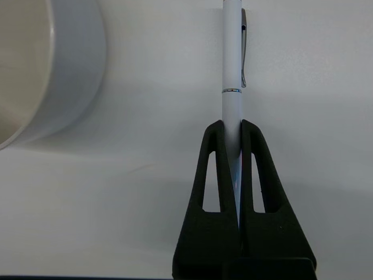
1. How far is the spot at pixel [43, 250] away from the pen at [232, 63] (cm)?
around 19.8 cm
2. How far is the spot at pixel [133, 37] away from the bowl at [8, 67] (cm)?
around 8.3 cm
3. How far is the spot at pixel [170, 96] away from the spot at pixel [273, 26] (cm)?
around 7.8 cm
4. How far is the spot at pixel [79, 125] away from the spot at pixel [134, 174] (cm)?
around 5.2 cm
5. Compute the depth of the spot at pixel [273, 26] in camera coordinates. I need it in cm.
around 15.7 cm
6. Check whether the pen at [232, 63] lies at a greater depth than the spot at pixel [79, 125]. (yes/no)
no
